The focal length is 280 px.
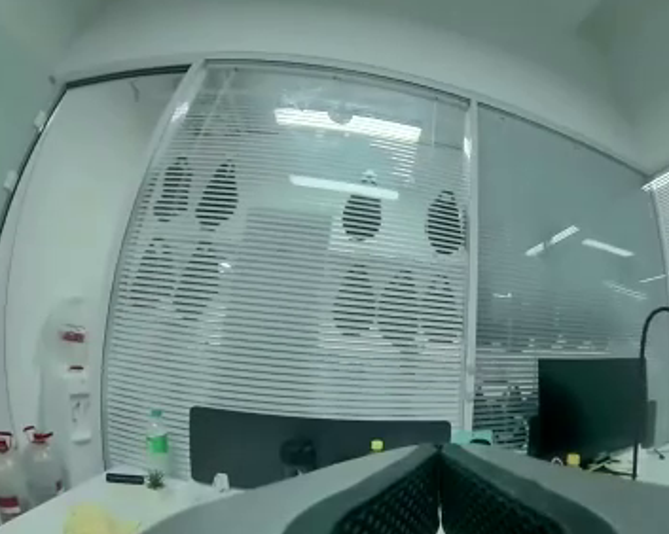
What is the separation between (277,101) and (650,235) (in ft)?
6.578

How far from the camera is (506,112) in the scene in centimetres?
111.9

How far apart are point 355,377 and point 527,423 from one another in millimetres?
657

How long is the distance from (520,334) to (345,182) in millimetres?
846

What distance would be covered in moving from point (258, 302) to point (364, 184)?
1.780 ft

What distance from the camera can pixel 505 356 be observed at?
0.836 m

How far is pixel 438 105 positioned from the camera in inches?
45.13

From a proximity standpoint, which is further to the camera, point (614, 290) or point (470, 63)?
point (470, 63)

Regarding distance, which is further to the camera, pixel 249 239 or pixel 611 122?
pixel 611 122

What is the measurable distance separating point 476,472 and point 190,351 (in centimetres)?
99.0

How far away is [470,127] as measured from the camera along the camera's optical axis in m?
1.089

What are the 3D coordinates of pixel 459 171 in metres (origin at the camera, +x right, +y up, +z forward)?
(0.476, 0.400, 1.055)

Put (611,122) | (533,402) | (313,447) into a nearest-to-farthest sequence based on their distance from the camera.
(313,447)
(533,402)
(611,122)

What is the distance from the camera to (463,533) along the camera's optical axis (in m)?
0.066

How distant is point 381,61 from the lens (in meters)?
1.171

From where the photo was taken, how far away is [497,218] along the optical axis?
0.980 metres

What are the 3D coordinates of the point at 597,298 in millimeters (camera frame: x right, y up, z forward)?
(1113, -105, 878)

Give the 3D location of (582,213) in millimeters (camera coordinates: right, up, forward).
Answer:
(1109, 299, 991)

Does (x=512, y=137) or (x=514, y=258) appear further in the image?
(x=512, y=137)

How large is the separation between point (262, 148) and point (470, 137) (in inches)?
32.47

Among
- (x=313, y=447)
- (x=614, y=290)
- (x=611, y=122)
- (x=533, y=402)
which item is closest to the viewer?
(x=313, y=447)

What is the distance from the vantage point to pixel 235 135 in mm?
1105

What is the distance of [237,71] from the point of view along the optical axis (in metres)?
1.197
